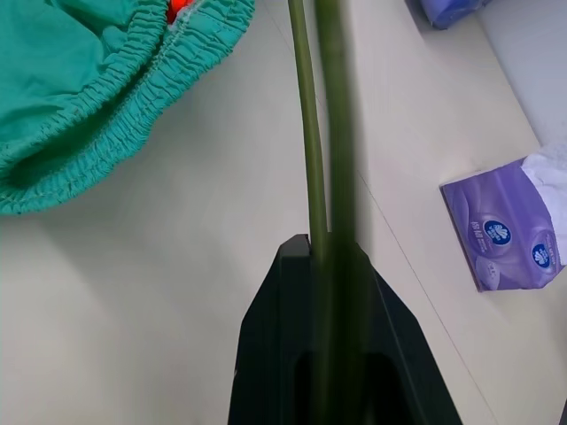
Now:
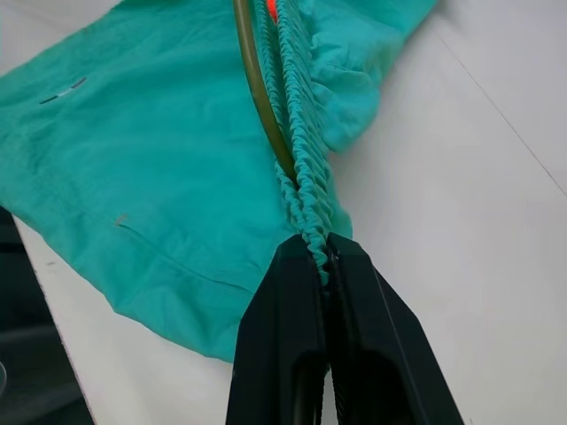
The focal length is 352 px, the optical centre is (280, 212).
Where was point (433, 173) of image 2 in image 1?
[255, 190]
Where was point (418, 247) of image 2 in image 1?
[232, 278]
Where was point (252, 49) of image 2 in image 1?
moved
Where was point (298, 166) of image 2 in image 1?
moved
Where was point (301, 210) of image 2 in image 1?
moved
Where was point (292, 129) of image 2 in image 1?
moved
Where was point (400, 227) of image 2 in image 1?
[211, 256]
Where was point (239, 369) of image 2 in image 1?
on the gripper
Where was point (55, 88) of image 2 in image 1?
out of view
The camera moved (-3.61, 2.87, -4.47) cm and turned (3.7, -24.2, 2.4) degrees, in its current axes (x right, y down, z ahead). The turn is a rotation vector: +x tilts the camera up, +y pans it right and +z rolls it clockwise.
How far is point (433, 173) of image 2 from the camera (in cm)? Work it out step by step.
Same point in image 1: (255, 190)
Lens distortion: small
Without the rotation = (255, 190) rotated by (-3.7, 24.2, -2.4) degrees = (408, 210)
Parallax in y = 210 − 173 = 37 px
Pixels from centre = 210 − 212 = -2 px
Depth = (focal length × move down − pixels from centre × move ahead) ÷ parallax = (352 × 2.87 − (-2) × (-4.47)) ÷ 37 = (1010.24 − 8.94) ÷ 37 = 1001.3 ÷ 37 = 27.1 cm
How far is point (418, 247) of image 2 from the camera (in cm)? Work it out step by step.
Same point in image 1: (232, 278)
Lens distortion: small
Without the rotation = (232, 278) rotated by (-3.7, 24.2, -2.4) degrees = (388, 304)
Parallax in y = 304 − 247 = 57 px
Pixels from centre = 304 − 212 = 92 px
Depth = (focal length × move down − pixels from centre × move ahead) ÷ parallax = (352 × 2.87 − 92 × (-4.47)) ÷ 57 = (1010.24 − (-411.24)) ÷ 57 = 1421.48 ÷ 57 = 24.9 cm
